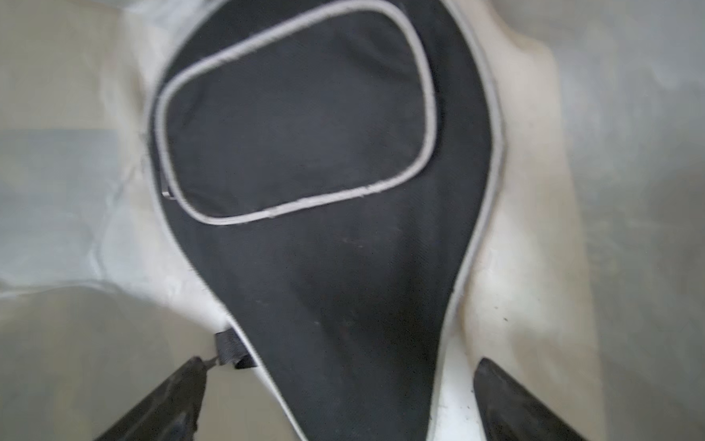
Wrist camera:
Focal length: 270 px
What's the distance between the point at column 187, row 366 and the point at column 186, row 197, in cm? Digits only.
12.1
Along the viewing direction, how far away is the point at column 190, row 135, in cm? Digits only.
16.9
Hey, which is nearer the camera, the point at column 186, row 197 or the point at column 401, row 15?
point at column 401, row 15
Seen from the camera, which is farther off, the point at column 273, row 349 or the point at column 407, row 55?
point at column 273, row 349
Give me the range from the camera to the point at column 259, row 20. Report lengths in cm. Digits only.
14.5
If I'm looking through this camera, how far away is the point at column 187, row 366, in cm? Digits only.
8.5
